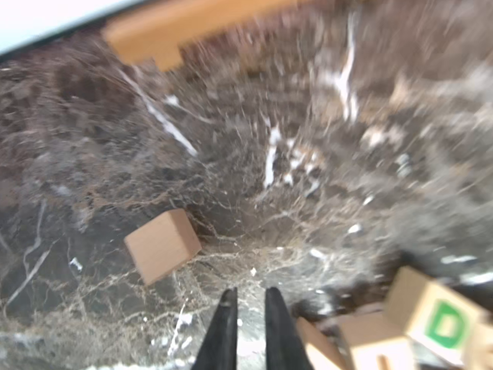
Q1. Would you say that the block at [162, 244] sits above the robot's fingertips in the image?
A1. yes

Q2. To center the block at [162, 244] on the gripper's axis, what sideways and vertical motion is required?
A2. left by 1.9 inches, then down by 0.9 inches

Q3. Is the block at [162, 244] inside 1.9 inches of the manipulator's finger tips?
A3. no

